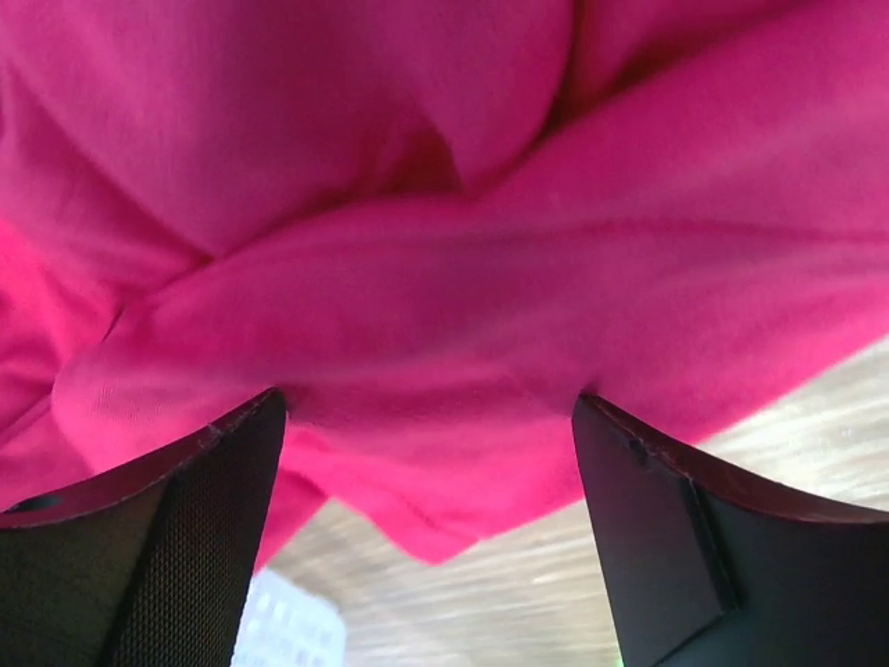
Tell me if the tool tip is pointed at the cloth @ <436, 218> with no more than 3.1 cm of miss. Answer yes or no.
no

